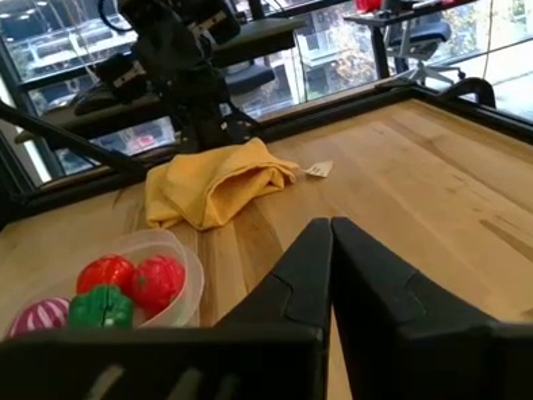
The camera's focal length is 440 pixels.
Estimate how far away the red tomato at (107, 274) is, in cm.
36.5
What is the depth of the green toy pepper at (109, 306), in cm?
31.2
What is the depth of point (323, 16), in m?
3.444
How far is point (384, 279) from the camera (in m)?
0.072
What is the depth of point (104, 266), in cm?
38.0
